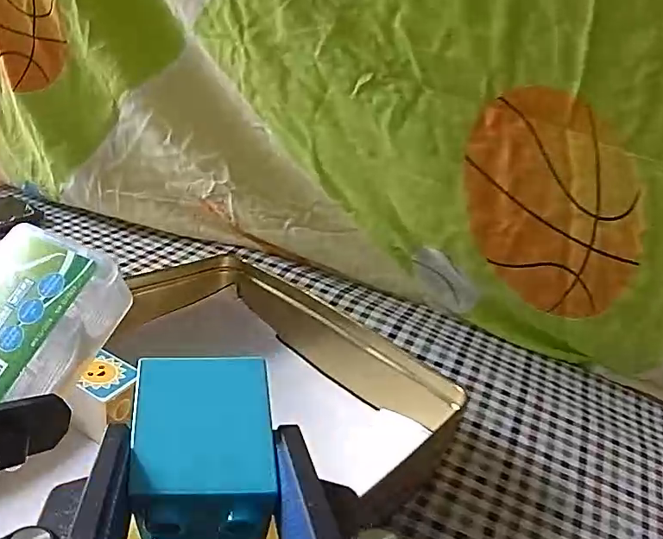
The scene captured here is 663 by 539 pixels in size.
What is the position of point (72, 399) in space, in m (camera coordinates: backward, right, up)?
(-0.229, -0.123, -0.063)

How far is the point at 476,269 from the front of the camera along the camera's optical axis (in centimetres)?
40.2

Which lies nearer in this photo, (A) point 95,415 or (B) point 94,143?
(A) point 95,415

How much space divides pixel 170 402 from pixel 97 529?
1.60 inches

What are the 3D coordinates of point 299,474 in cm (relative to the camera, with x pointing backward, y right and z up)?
(-9.5, -0.5, -3.9)

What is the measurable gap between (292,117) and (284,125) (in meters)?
0.011

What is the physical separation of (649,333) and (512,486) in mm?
186

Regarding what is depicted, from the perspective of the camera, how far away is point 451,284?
0.428 metres

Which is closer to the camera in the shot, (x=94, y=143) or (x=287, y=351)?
(x=287, y=351)

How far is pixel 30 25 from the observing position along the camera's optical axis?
1.385ft

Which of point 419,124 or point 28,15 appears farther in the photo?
point 28,15

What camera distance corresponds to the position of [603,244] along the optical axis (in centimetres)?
35.8

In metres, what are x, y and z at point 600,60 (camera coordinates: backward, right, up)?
(-0.316, 0.195, 0.142)

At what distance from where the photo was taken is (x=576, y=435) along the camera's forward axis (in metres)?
0.337

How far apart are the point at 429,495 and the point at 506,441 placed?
0.272 ft

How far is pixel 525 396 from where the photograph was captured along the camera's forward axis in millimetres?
368

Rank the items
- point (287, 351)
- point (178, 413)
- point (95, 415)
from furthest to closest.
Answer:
1. point (287, 351)
2. point (95, 415)
3. point (178, 413)

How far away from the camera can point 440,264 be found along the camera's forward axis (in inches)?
16.48

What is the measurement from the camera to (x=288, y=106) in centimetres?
40.4

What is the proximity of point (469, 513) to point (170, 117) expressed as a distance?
38.9 cm

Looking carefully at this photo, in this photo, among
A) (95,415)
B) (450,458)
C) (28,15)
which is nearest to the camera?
(95,415)

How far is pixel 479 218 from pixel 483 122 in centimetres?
7.0

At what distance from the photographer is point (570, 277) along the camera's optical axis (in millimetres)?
374
